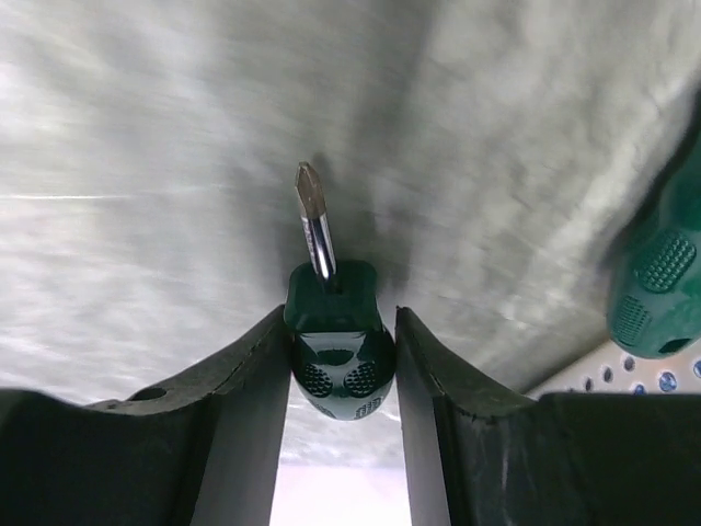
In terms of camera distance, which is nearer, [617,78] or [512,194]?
[617,78]

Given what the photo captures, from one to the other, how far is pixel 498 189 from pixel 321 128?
1.87 inches

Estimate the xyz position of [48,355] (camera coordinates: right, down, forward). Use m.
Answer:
(-0.139, 0.042, 0.191)

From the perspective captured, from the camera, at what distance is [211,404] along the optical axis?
0.067 m

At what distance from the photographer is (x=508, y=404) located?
65mm

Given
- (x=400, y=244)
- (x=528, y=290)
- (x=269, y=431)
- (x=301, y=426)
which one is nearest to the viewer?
(x=269, y=431)

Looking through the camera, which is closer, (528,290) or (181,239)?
(181,239)

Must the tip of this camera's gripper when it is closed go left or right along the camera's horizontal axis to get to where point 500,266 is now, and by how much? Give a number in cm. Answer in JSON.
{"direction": "right", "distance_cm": 5.0}

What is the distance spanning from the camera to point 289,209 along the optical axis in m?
0.115

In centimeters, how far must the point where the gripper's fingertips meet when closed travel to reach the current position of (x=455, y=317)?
4.4

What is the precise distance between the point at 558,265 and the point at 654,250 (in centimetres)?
3.3

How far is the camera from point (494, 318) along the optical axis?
164 mm

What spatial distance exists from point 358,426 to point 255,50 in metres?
0.255

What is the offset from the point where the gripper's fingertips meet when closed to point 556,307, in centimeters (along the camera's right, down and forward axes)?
(7.8, -0.1, 0.8)

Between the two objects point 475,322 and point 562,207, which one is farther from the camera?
point 475,322

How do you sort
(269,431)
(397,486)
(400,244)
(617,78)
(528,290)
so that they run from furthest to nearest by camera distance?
(397,486)
(528,290)
(400,244)
(269,431)
(617,78)

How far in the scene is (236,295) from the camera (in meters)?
0.151

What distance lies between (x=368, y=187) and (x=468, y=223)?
1.22 inches

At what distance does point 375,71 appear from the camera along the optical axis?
8.4cm

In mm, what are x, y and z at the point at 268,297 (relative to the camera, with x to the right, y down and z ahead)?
(-32, 13, 152)

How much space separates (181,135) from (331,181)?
0.117ft

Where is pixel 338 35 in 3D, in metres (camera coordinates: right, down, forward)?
(-0.004, -0.041, 0.078)

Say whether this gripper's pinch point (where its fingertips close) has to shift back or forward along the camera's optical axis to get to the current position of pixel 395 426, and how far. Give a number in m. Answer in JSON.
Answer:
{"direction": "forward", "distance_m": 0.138}

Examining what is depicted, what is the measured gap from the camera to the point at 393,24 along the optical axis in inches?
3.02

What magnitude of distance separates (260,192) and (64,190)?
5.0 centimetres

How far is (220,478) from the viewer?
0.233 ft

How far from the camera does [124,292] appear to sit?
149mm
